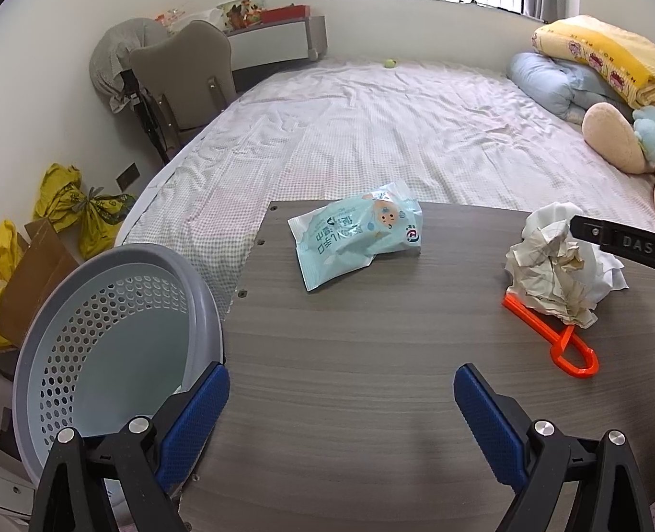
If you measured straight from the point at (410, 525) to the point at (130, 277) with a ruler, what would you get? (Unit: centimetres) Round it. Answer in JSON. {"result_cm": 33}
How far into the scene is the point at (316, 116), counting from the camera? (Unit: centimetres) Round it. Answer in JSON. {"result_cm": 70}
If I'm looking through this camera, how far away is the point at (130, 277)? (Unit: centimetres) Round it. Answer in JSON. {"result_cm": 26}
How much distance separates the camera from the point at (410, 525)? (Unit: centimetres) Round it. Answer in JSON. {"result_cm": 11}
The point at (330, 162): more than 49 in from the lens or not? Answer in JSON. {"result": false}
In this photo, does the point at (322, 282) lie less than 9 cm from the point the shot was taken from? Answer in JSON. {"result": false}
